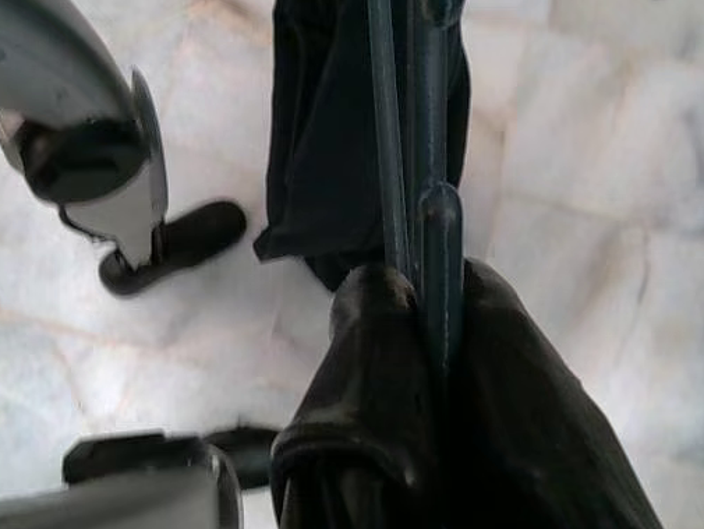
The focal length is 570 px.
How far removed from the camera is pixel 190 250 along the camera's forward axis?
2.257 feet

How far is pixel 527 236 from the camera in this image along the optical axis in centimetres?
74.8

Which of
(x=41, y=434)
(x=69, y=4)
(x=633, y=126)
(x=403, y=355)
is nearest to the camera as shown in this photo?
(x=403, y=355)

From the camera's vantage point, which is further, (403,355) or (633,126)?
(633,126)

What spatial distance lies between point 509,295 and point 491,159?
730mm

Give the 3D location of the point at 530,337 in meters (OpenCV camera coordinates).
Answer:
(0.021, 0.009, 0.069)

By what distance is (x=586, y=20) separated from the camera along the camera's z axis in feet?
2.737

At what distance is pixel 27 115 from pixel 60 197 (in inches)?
2.98

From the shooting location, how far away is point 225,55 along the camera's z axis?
795mm

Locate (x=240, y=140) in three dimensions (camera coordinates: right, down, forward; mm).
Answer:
(-152, -170, 762)

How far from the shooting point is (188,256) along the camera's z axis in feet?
2.263

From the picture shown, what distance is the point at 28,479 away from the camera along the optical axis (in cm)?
66.6

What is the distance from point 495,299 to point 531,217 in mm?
718

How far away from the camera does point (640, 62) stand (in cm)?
82.1

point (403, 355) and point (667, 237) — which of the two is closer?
point (403, 355)

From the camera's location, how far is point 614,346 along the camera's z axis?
719mm

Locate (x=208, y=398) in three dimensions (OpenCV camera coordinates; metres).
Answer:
(-0.173, 0.161, 0.685)

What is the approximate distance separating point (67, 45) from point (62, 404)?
54.0 centimetres

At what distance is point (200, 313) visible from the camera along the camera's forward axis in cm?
70.8

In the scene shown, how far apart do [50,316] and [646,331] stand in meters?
0.753

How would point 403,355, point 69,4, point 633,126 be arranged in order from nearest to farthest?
point 403,355 < point 69,4 < point 633,126

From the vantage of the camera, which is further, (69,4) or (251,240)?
(251,240)
